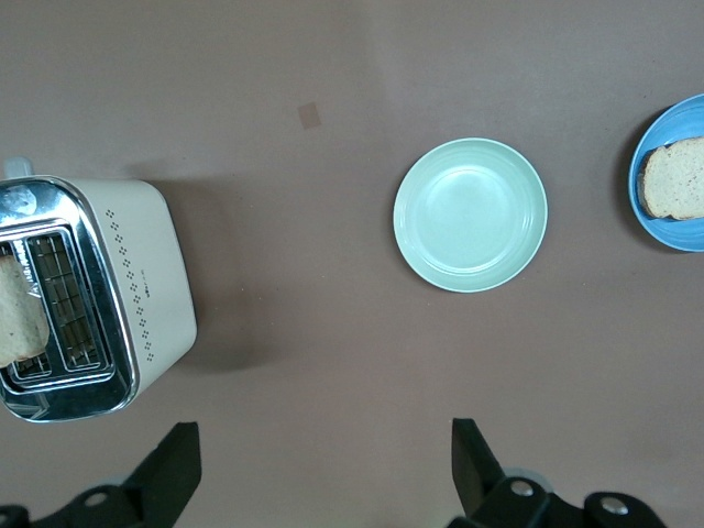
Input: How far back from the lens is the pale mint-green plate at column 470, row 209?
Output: 57 centimetres
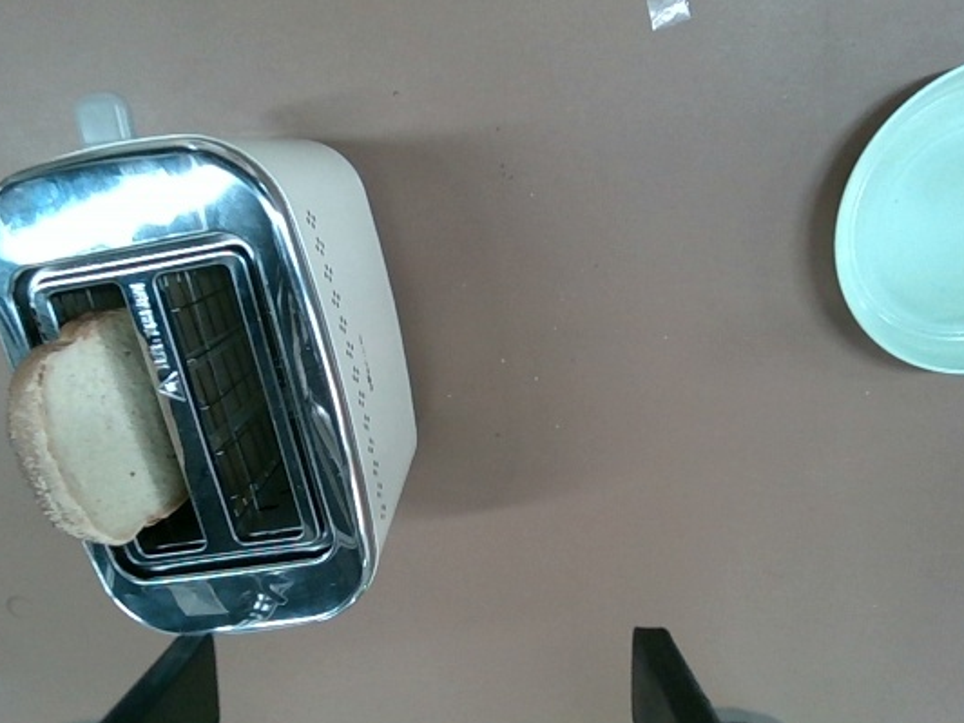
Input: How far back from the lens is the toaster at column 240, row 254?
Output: 30 centimetres
